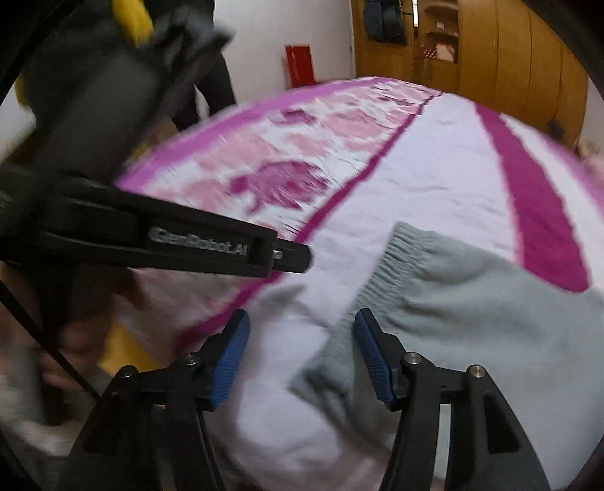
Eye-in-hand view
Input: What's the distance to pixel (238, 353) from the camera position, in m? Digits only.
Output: 0.096
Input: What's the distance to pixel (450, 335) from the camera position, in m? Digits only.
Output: 0.126
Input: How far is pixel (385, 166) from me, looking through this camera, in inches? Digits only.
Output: 11.2
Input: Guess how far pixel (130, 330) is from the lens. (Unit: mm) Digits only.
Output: 148
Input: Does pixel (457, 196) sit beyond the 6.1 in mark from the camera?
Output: Yes
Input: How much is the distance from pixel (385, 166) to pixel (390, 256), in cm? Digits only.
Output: 18.9
